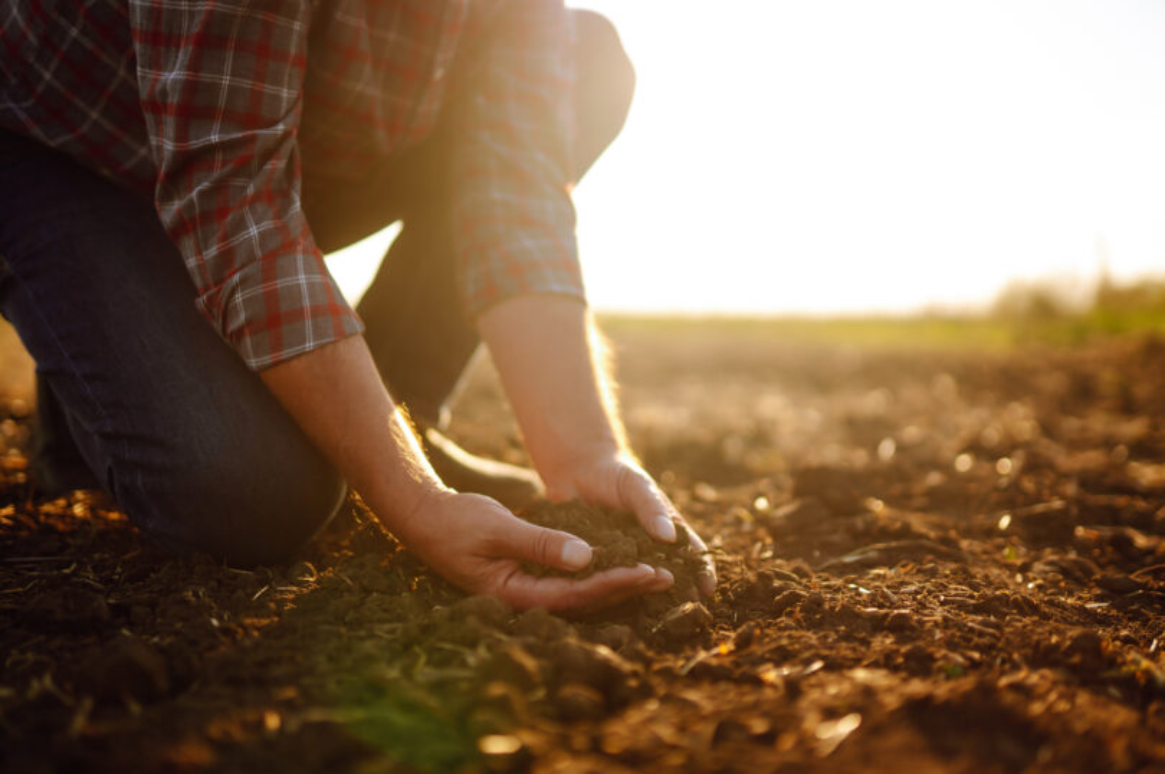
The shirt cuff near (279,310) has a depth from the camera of 0.61 m.
